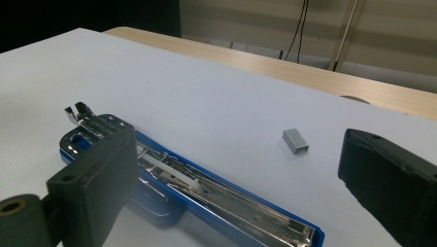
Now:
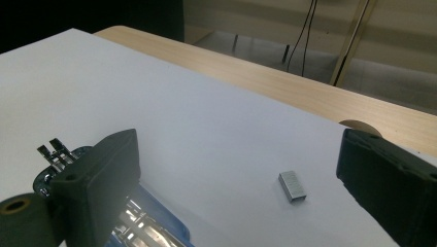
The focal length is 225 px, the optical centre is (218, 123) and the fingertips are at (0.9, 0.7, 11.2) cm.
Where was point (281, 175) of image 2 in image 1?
[285, 132]
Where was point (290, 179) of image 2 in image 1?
[293, 135]
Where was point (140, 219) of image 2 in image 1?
[164, 159]
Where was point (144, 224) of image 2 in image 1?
[169, 162]
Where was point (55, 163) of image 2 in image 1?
[80, 123]
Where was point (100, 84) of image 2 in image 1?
[111, 70]
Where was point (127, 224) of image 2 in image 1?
[152, 163]
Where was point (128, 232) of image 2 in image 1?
[154, 168]
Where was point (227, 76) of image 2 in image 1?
[228, 64]
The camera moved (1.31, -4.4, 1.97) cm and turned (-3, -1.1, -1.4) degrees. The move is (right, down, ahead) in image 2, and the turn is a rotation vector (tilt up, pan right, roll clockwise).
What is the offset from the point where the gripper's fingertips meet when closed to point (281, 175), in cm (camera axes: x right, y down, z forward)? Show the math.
In image 1: (285, 132)
Lens distortion: small
Without the rotation = (285, 132) rotated by (3, 1.1, 1.4) degrees = (290, 122)
Parallax in y = 122 - 175 = -53 px
Pixels from centre = 122 - 123 = -1 px
Depth = (focal length * move down - pixels from centre * move ahead) / parallax = (225 * (-4.4) - (-1) * 1.97) / (-53) = (-990 - (-1.97)) / (-53) = -988.03 / (-53) = 18.6 cm
Right of the camera = (x - centre x) * depth / focal length = (281 - 218) * 18.6 / 225 = 5.2 cm
Down from the camera = (y - centre y) * depth / focal length = (175 - 123) * 18.6 / 225 = 4.3 cm
Offset = (right, down, depth) - fingertips = (5.2, 4.3, 18.6) - (0.9, 0.7, 11.2) = (4.3, 3.6, 7.4) cm
Would the fingertips close on that exact spot? no
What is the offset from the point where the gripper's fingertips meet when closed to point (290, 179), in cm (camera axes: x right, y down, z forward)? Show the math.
In image 1: (293, 135)
Lens distortion: small
Without the rotation = (293, 135) rotated by (3, 1.1, 1.4) degrees = (298, 125)
Parallax in y = 125 - 179 = -54 px
Pixels from centre = 125 - 123 = 2 px
Depth = (focal length * move down - pixels from centre * move ahead) / parallax = (225 * (-4.4) - 2 * 1.97) / (-54) = (-990 - 3.94) / (-54) = -993.94 / (-54) = 18.4 cm
Right of the camera = (x - centre x) * depth / focal length = (290 - 218) * 18.4 / 225 = 5.9 cm
Down from the camera = (y - centre y) * depth / focal length = (179 - 123) * 18.4 / 225 = 4.6 cm
Offset = (right, down, depth) - fingertips = (5.9, 4.6, 18.4) - (0.9, 0.7, 11.2) = (5.0, 3.9, 7.2) cm
Would the fingertips close on that exact spot? no
